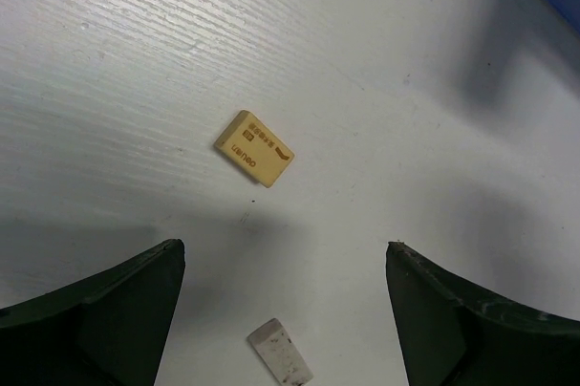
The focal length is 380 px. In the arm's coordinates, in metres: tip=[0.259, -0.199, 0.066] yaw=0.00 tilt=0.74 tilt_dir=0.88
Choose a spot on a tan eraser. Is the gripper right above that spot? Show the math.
Tan eraser: at (247, 141)
Going straight down, the gripper lands at: (233, 208)
Error right in the image ≈ 0.004 m
Error up in the image ≈ 0.036 m
Image right, in the arm's axes = (cos(yaw), sin(yaw)) = (cos(0.00), sin(0.00)) = (1.000, 0.000)
Image up, in the arm's axes = (-sin(yaw), cos(yaw)) = (0.000, 1.000)
Move = error right · image right + error up · image up = 0.004 · (1.000, 0.000) + 0.036 · (0.000, 1.000) = (0.004, 0.036) m
Target = tip + move = (0.259, -0.199) + (0.004, 0.036) = (0.263, -0.163) m
Length of the move = √(0.004² + 0.036²) = 0.036 m
Lined up (within 0.02 m)? 0.036 ≥ 0.02, so no
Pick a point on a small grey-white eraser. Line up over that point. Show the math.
Small grey-white eraser: at (270, 341)
Going straight down, the gripper lands at: (233, 208)
Error right in the image ≈ 0.014 m
Error up in the image ≈ -0.084 m
Image right, in the arm's axes = (cos(yaw), sin(yaw)) = (cos(0.00), sin(0.00)) = (1.000, 0.000)
Image up, in the arm's axes = (-sin(yaw), cos(yaw)) = (0.000, 1.000)
Move = error right · image right + error up · image up = 0.014 · (1.000, 0.000) + (-0.084) · (0.000, 1.000) = (0.014, -0.084) m
Target = tip + move = (0.259, -0.199) + (0.014, -0.084) = (0.273, -0.283) m
Length of the move = √(0.014² + (-0.084)²) = 0.085 m
Already lined up (within 0.02 m)? 0.085 ≥ 0.02, so no
